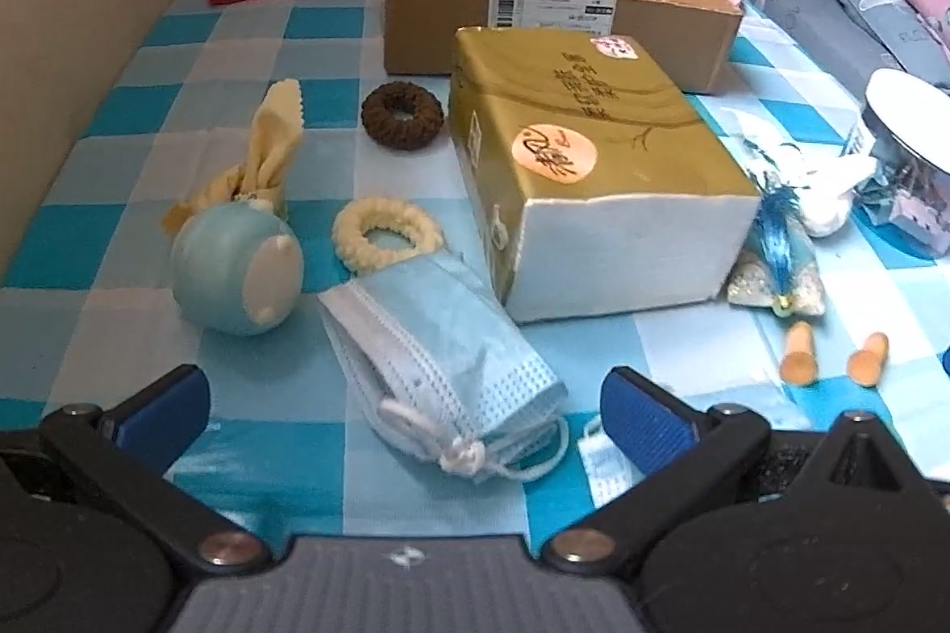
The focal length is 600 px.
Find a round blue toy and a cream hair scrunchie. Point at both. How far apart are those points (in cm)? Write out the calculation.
Round blue toy: at (235, 256), depth: about 18.8 cm
Cream hair scrunchie: at (361, 256), depth: about 23.3 cm
Difference across the image: about 3.8 cm
Depth difference = 23.3 - 18.8 = 4.5 cm
Total distance = sqrt(difference across the image^2 + depth difference^2) = sqrt(3.8^2 + 4.5^2) = 5.9 cm
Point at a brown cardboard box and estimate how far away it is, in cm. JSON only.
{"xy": [675, 23], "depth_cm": 32.4}
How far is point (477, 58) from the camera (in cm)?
25.1
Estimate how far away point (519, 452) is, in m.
0.172
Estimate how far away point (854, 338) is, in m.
0.213
